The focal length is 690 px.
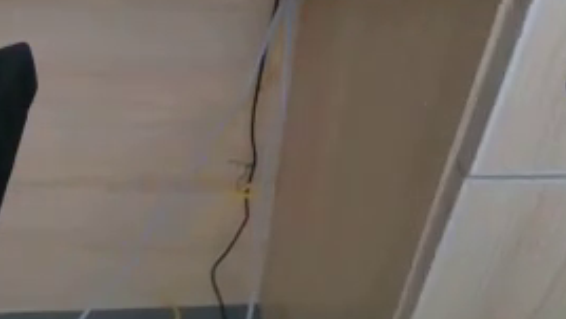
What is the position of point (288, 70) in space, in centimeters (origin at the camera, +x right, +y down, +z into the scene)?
(0.3, -11.6, 89.7)

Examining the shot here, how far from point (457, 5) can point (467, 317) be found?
0.806 ft

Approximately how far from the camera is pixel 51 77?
35.28 inches

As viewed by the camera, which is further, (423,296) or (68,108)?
(68,108)

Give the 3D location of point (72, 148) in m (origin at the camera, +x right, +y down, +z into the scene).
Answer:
(-0.307, -0.015, 0.986)

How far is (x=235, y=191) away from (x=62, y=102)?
0.299 m

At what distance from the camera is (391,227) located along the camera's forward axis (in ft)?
1.823

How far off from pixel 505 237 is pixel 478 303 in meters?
0.071

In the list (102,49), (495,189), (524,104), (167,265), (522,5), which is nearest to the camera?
(522,5)

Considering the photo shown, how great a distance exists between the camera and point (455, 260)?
1.615 ft

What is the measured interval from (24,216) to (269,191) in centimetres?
38.4

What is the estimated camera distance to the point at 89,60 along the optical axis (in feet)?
2.892

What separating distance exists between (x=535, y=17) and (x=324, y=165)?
0.416m

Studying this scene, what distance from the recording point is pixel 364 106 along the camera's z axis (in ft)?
2.019

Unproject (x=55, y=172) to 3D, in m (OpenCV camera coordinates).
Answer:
(-0.340, 0.018, 1.013)

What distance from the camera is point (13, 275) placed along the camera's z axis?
45.34 inches

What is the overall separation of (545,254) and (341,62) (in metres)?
0.272

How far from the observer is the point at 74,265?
1150mm

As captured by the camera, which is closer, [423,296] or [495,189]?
[495,189]

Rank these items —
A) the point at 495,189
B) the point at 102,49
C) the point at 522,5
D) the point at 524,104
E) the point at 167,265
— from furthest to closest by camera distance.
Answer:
the point at 167,265
the point at 102,49
the point at 495,189
the point at 524,104
the point at 522,5

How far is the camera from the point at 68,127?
95.7 cm

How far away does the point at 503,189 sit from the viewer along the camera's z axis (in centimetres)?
44.8
